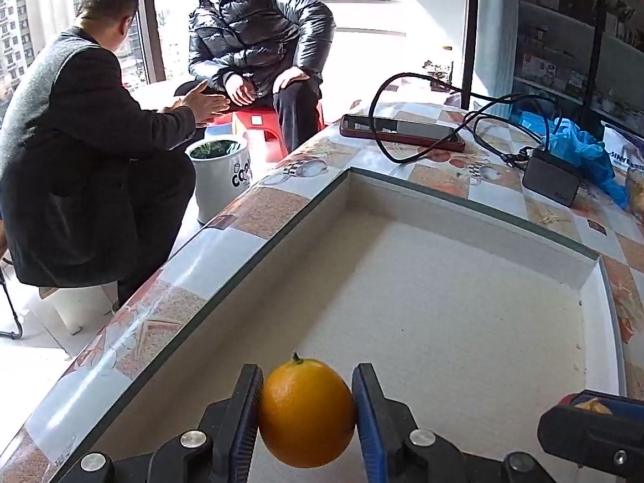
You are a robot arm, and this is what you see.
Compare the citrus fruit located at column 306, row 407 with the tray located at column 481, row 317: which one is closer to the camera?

The citrus fruit, it seems.

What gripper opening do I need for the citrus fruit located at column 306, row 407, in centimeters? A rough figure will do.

Just about 3 centimeters.

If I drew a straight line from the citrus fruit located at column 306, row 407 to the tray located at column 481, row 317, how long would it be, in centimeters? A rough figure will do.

14 centimeters

